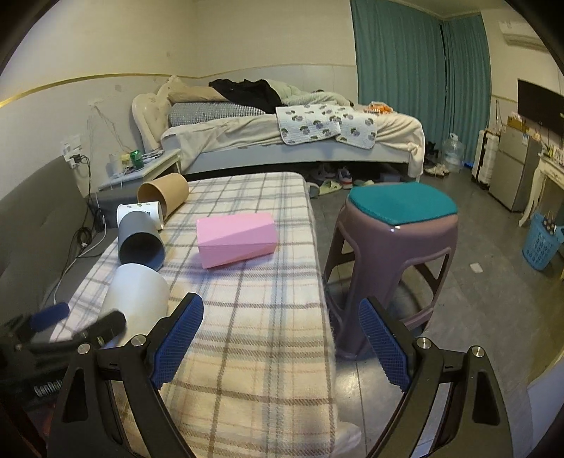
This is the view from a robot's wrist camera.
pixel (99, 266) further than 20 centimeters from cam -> Yep.
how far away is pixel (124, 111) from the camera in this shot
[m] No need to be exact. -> Its depth is about 1.05 meters.
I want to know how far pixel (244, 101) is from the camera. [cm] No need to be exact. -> That's 138 centimeters.
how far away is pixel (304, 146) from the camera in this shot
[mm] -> The camera is 1352 millimeters from pixel (304, 146).
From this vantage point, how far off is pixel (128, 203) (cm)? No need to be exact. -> The depth is 76 centimeters.
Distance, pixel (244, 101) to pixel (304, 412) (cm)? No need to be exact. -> I'd say 172 centimeters.
